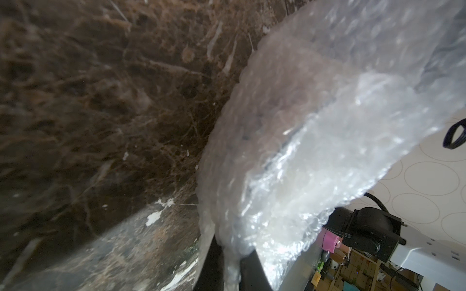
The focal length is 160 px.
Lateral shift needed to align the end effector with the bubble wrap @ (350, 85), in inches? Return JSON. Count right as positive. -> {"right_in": 1.5}
